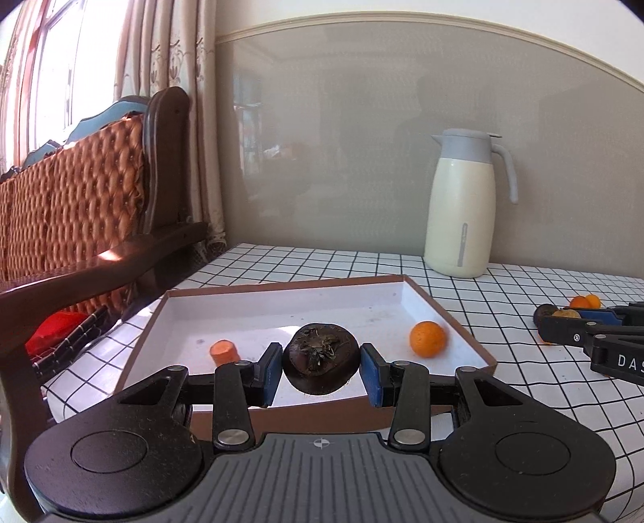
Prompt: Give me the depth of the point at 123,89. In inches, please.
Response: About 22.6 in.

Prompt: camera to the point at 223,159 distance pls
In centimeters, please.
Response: About 68.6 cm.

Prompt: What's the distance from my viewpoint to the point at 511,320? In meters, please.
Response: About 0.380 m.

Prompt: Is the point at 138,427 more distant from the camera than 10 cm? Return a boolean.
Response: False

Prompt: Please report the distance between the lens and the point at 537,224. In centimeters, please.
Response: About 56.1 cm.

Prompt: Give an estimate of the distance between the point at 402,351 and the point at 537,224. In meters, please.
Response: About 0.516 m.

